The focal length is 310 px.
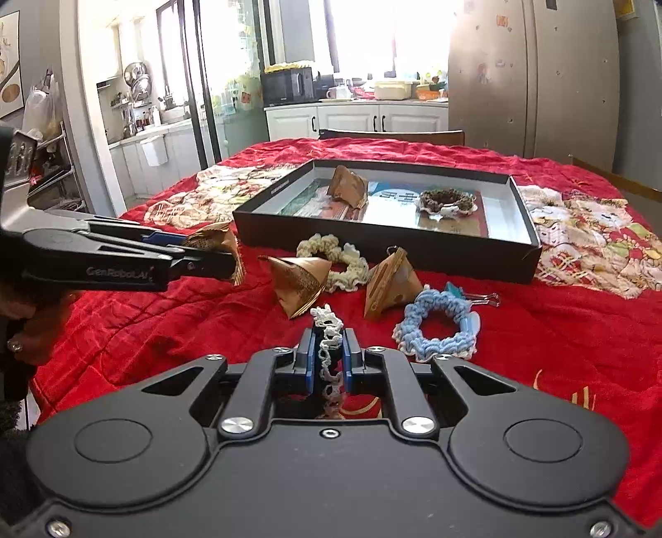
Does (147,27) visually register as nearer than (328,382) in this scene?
No

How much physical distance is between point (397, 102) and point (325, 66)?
78.8 centimetres

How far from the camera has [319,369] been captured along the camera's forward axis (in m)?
0.118

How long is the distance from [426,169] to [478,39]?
1197 mm

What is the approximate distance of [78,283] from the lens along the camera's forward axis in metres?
0.115

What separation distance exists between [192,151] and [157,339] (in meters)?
2.633

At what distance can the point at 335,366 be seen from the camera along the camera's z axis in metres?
0.121

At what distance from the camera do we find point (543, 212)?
14.10 inches

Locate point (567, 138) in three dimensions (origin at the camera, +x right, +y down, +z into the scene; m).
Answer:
(1.129, -0.583, 1.053)

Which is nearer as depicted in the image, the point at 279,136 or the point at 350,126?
the point at 350,126

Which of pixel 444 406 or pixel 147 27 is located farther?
pixel 147 27

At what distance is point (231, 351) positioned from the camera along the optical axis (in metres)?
0.214

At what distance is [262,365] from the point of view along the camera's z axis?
83 millimetres

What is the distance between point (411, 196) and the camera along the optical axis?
1.359 ft

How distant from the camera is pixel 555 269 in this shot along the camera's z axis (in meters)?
0.254

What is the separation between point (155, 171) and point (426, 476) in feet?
11.568

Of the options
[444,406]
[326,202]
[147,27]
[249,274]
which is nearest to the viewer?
[444,406]

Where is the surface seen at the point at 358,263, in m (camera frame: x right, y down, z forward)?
(0.027, 0.003, 0.277)

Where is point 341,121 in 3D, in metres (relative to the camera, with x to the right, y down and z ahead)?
(0.083, -0.939, 1.942)

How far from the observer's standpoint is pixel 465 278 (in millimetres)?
263

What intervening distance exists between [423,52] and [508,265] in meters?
2.248

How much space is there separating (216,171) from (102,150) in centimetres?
107.2

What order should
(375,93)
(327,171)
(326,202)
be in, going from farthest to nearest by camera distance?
(375,93)
(327,171)
(326,202)
